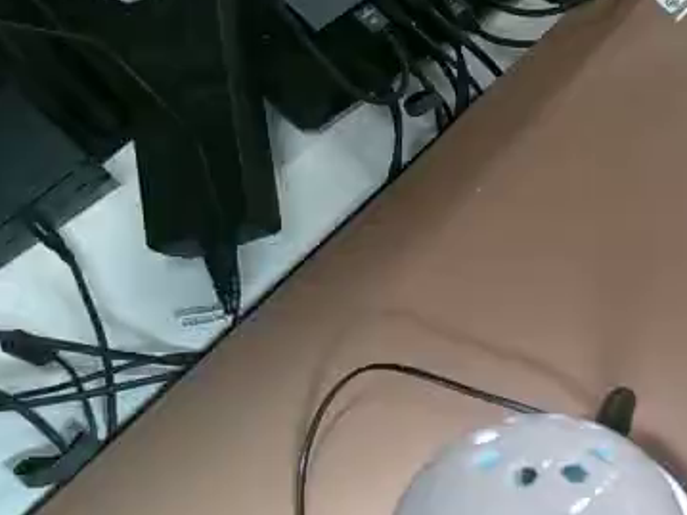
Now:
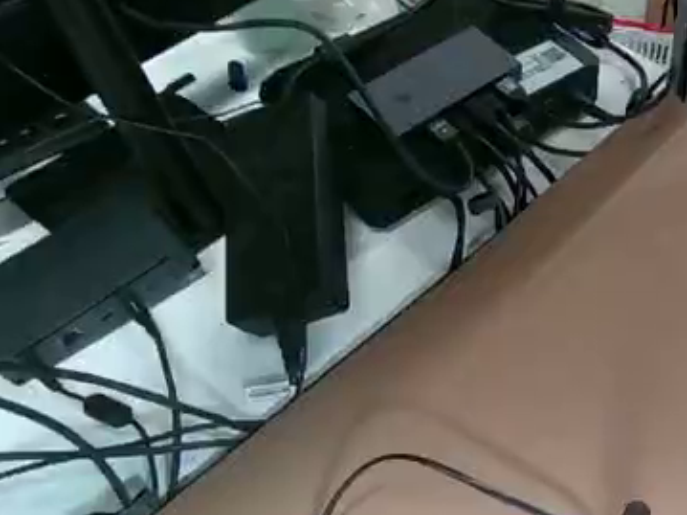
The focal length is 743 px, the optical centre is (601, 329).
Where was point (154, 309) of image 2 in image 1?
[63, 227]
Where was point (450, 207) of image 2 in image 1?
[385, 108]
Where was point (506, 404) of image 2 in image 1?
[455, 331]
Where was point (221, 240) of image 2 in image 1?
[129, 146]
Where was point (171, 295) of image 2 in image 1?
[81, 212]
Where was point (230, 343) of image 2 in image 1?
[156, 265]
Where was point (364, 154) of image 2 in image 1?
[284, 46]
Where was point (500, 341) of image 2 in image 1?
[446, 261]
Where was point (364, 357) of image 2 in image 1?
[303, 281]
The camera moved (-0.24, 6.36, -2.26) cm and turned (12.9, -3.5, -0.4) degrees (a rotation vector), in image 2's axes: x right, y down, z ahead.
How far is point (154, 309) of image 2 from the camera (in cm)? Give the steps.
Same point in image 1: (63, 227)
Lens distortion: small
With the camera's turn undone = (63, 227) rotated by (-12.9, 3.5, 0.4) degrees = (132, 392)
Shift in y = 392 - 309 = 83 px
Pixels from centre = 392 - 329 = 63 px
Depth = (focal length * move down - pixels from centre * move ahead) / shift = (743 * 6.36 - 63 * (-2.26)) / 83 = (4725.48 - (-142.38)) / 83 = 4867.86 / 83 = 58.6 cm
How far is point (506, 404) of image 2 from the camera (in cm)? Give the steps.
Same point in image 1: (455, 331)
Lens distortion: small
With the camera's turn undone = (455, 331) rotated by (-12.9, 3.5, 0.4) degrees = (498, 500)
Shift in y = 500 - 404 = 96 px
Pixels from centre = 500 - 329 = 171 px
Depth = (focal length * move down - pixels from centre * move ahead) / shift = (743 * 6.36 - 171 * (-2.26)) / 96 = (4725.48 - (-386.46)) / 96 = 5111.94 / 96 = 53.2 cm
